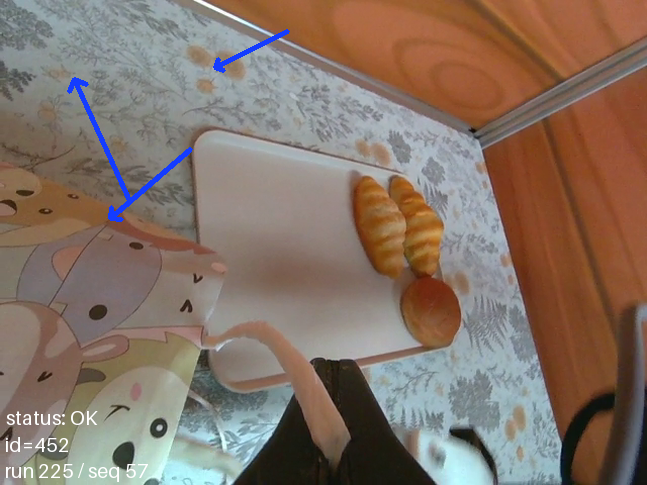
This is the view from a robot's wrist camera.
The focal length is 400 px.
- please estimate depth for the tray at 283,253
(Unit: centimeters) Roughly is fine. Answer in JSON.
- {"result_cm": 44}
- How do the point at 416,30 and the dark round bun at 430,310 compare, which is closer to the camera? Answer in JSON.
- {"result": "dark round bun at 430,310"}
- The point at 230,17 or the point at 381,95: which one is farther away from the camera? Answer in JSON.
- {"result": "point at 381,95"}
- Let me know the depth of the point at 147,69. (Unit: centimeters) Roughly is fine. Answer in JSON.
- {"result_cm": 41}
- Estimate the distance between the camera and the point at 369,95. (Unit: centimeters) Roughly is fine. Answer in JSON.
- {"result_cm": 65}
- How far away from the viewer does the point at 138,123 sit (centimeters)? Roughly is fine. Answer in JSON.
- {"result_cm": 38}
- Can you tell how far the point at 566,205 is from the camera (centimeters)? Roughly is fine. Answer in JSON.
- {"result_cm": 78}
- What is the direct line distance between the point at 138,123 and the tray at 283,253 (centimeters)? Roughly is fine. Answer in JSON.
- {"result_cm": 20}
